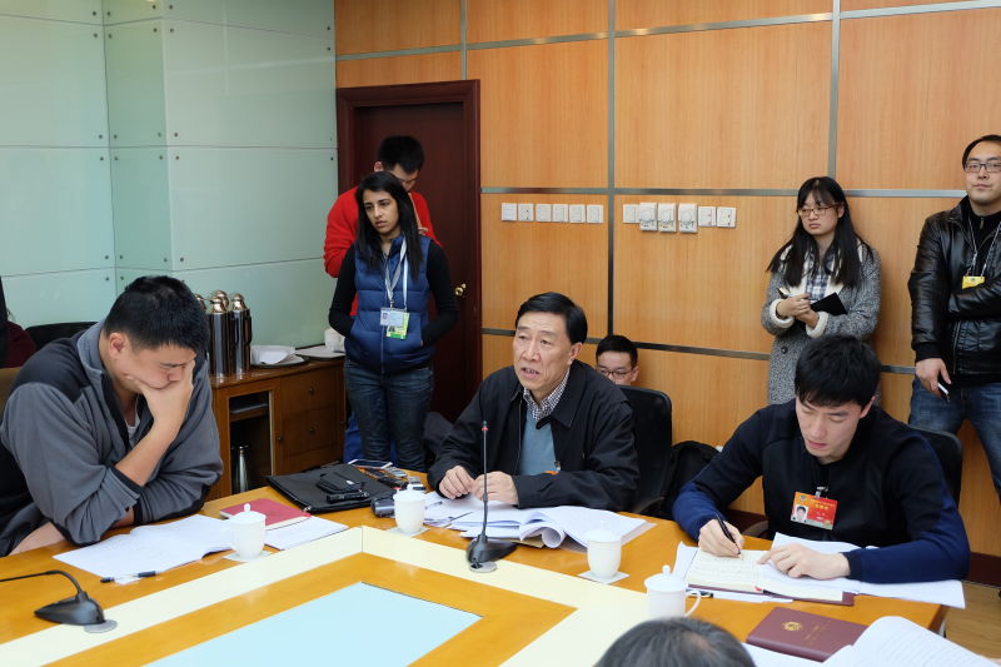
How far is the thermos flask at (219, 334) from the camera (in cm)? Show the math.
Opposite edges: (219, 291), (220, 377)
Physical size parallel to the image plane ≈ 41.8 cm
Size in pixels = √((220 - 219)² + (377 - 291)²) = 86 px
Focal length ≈ 1110 px
Distance from the camera = focal length × physical size / size in pixels = 1110 × 41.8 / 86 = 539.5 cm
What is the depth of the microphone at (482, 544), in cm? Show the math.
Opposite edges: (486, 422), (469, 567)
Physical size parallel to the image plane ≈ 35.9 cm
Size in pixels = √((486 - 469)² + (567 - 422)²) = 146 px
Distance from the camera = focal length × physical size / size in pixels = 1110 × 35.9 / 146 = 272.9 cm
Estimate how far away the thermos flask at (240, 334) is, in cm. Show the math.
Opposite edges: (240, 293), (243, 374)
Physical size parallel to the image plane ≈ 36.6 cm
Size in pixels = √((243 - 240)² + (374 - 293)²) = 81 px
Distance from the camera = focal length × physical size / size in pixels = 1110 × 36.6 / 81 = 501.6 cm
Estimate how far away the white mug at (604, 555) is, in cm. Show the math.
Opposite edges: (604, 529), (604, 580)
Physical size parallel to the image plane ≈ 12.0 cm
Size in pixels = 580 - 529 = 51 px
Distance from the camera = focal length × physical size / size in pixels = 1110 × 12.0 / 51 = 261.2 cm
